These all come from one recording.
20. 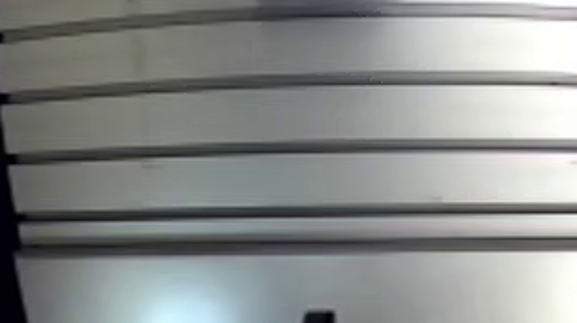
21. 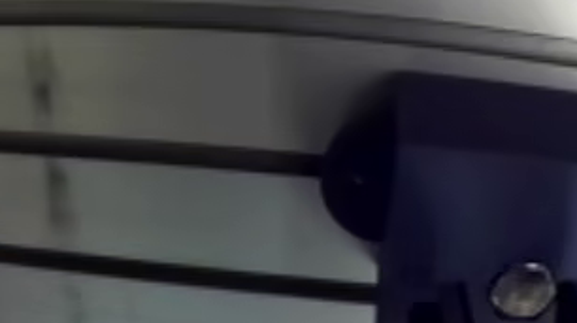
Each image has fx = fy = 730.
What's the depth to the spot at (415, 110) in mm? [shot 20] 525 mm
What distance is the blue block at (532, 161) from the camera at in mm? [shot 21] 167 mm
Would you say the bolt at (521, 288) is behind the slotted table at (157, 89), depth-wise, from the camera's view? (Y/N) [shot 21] N
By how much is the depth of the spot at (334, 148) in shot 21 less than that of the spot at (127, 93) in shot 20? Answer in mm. 309 mm
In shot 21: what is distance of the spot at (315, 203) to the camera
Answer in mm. 259 mm
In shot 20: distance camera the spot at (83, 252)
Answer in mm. 574 mm
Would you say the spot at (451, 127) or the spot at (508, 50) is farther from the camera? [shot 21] the spot at (508, 50)
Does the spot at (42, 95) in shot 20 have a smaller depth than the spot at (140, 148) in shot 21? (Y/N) N
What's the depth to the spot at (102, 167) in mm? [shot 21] 265 mm
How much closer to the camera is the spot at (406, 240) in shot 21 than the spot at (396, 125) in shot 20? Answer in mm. 349 mm
